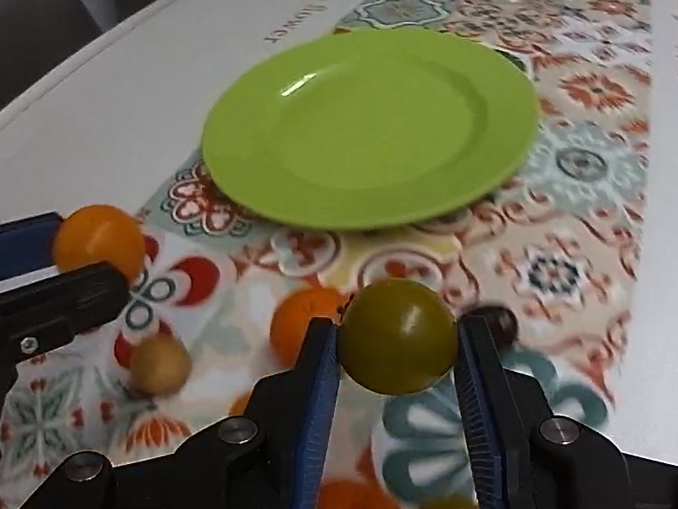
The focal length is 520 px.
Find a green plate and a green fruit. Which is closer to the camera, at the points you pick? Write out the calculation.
Green plate: at (368, 129), depth ≈ 34.1 cm
Green fruit: at (396, 335), depth ≈ 10.9 cm
Comparison: 10.9 < 34.1
Answer: green fruit
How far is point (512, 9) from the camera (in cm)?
48.6
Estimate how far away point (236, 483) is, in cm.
6.6
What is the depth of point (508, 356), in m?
0.218
